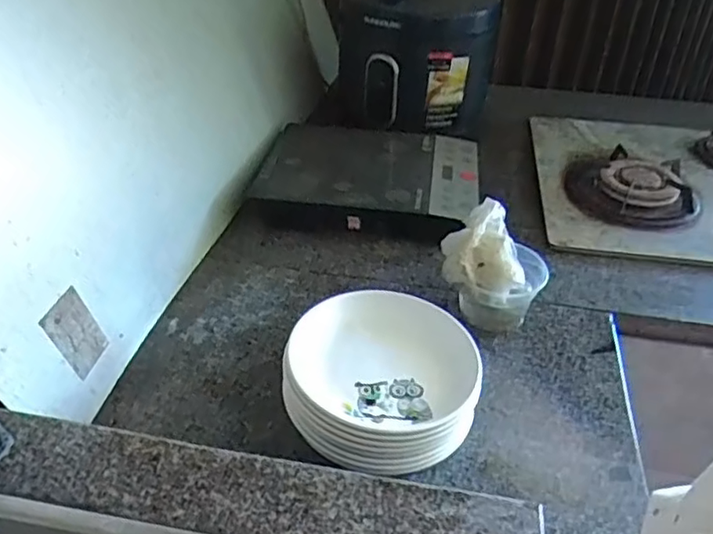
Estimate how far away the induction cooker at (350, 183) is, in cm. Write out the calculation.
Endpoints: (255, 176), (479, 202)
Actual size ~ 39.3 cm
Apparent size = sqrt((479 - 255)**2 + (202 - 176)**2) = 226 px
Focal length ~ 610 px
Distance from the camera = focal length * actual size / apparent size = 610 * 39.3 / 226 = 106.1 cm
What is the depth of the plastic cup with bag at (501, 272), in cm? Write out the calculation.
Endpoints: (449, 233), (519, 326)
Actual size ~ 15.4 cm
Apparent size = sqrt((519 - 449)**2 + (326 - 233)**2) = 116 px
Distance from the camera = focal length * actual size / apparent size = 610 * 15.4 / 116 = 81.0 cm
